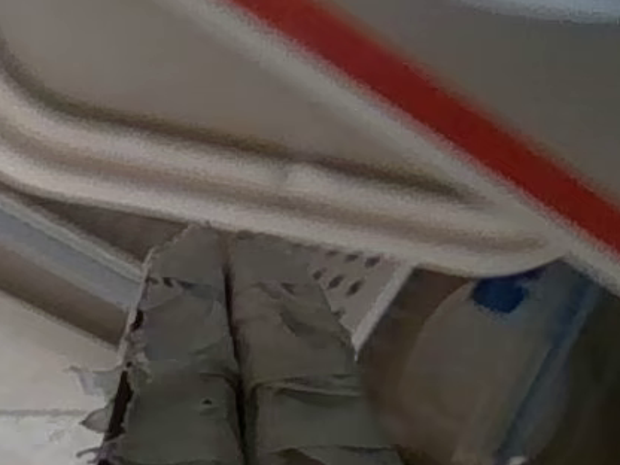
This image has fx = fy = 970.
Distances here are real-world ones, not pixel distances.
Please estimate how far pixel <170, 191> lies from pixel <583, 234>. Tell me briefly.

Straight-line distance, pixel <170, 191> to pixel <583, 234>: 110 mm.

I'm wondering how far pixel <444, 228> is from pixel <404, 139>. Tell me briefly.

The distance of pixel <404, 139> from pixel <444, 228> is about 104 mm.

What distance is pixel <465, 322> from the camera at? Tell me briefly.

In camera coordinates, pixel <465, 322> has a depth of 497 mm.

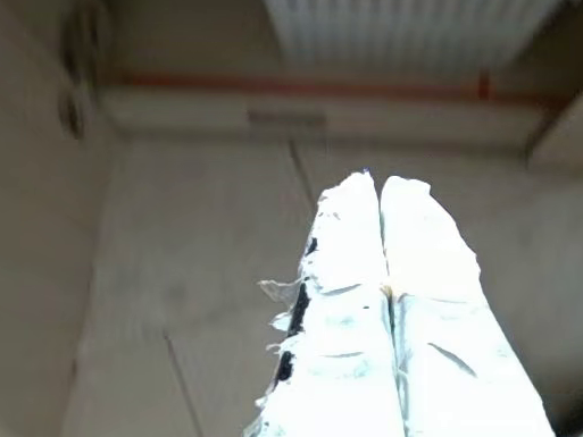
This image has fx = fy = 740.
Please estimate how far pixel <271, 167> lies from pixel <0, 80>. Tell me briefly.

Straight-line distance, pixel <271, 167> to pixel <0, 80>: 323 mm.

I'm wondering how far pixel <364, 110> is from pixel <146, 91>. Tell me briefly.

The distance of pixel <146, 91> from pixel <364, 110> is about 211 mm.

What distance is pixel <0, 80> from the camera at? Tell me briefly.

In camera coordinates, pixel <0, 80> has a depth of 493 mm.

